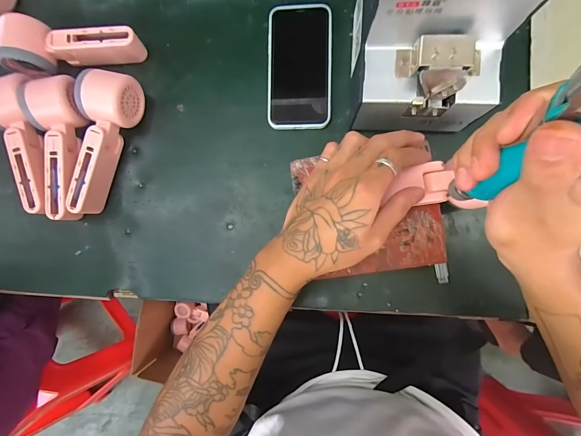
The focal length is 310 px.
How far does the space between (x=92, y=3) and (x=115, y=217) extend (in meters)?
0.275

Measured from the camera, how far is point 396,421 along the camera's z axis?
34.9cm

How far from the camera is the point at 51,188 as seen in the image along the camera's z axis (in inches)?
14.01

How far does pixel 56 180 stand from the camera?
35.6 cm

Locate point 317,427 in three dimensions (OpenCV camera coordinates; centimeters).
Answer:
(2.9, 23.3, 34.1)

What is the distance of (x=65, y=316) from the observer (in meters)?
0.974

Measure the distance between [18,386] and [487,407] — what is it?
1.240 m

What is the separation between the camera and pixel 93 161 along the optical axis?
35.1cm

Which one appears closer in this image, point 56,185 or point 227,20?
point 56,185

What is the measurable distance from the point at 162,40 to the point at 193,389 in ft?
1.355

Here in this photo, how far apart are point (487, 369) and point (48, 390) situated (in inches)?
50.28

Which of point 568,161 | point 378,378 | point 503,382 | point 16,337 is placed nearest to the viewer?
point 568,161

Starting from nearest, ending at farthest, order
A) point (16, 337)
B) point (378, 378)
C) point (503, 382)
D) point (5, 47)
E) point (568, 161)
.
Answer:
point (568, 161)
point (5, 47)
point (378, 378)
point (16, 337)
point (503, 382)

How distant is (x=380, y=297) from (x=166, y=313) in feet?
2.629

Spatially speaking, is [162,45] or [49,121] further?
[162,45]

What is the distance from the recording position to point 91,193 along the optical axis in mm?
362

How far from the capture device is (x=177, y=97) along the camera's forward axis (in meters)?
0.401

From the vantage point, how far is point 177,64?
404mm

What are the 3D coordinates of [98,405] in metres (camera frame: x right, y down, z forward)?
(-0.681, 0.662, 1.044)

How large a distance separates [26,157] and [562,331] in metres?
0.557

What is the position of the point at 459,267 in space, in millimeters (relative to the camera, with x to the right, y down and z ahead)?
(188, 56, 361)

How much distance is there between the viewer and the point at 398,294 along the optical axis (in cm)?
36.6

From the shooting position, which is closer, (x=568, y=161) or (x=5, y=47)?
(x=568, y=161)
